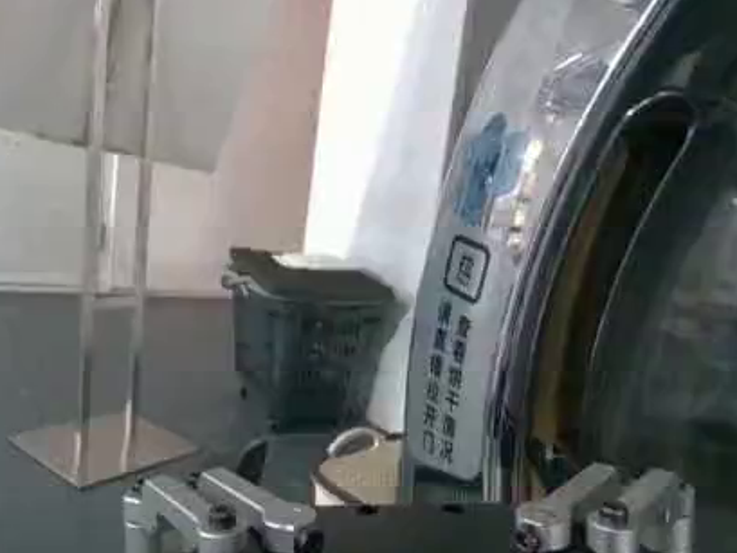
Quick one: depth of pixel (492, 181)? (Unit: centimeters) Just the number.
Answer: 24.5
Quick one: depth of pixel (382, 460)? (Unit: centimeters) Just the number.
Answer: 93.0
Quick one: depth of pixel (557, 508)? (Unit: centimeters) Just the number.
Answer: 13.9
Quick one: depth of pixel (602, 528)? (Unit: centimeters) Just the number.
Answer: 13.0
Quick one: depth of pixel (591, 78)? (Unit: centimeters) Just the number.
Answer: 22.0
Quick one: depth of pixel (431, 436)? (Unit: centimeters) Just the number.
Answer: 26.9
